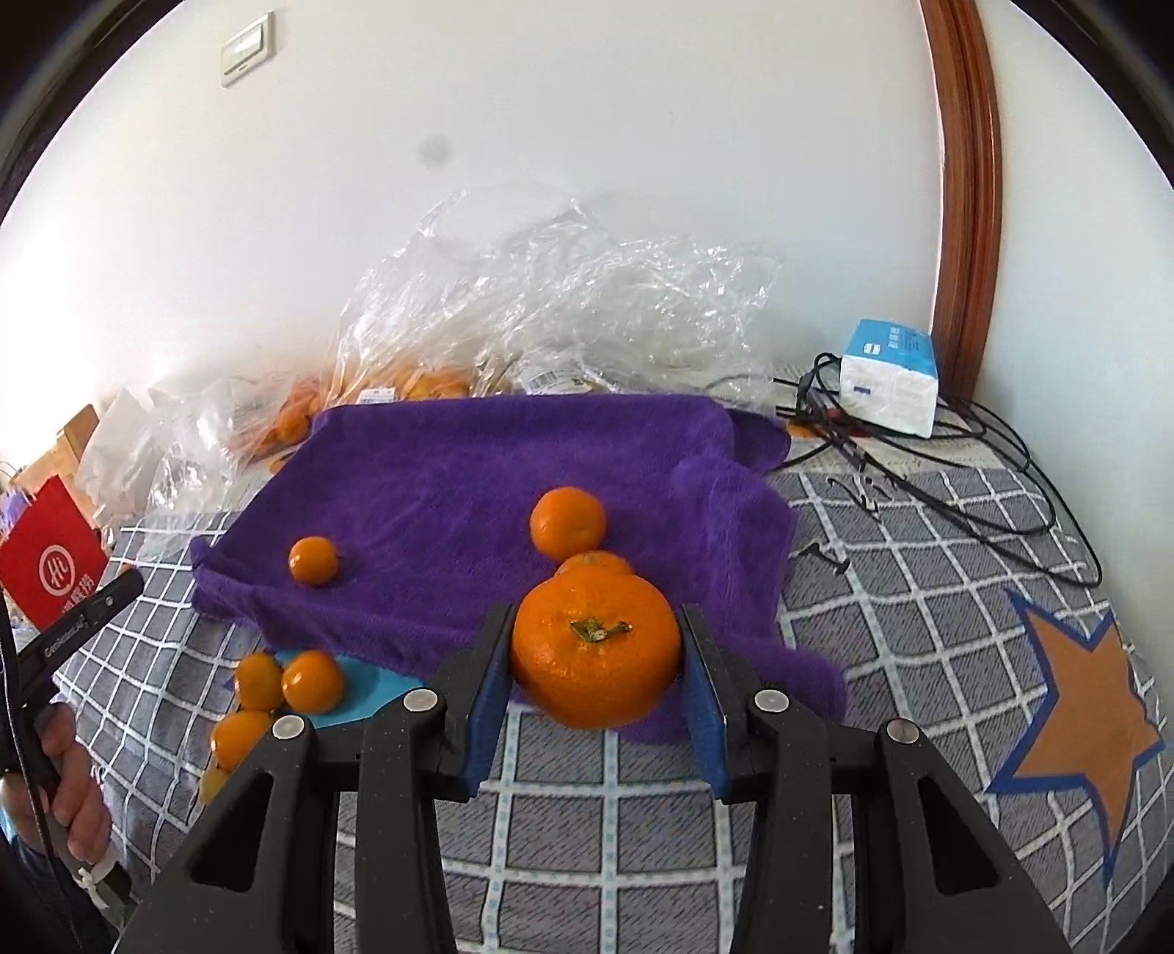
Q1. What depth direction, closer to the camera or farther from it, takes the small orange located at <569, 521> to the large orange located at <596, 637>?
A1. Closer.

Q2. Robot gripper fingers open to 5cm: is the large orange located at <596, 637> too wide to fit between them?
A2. No.

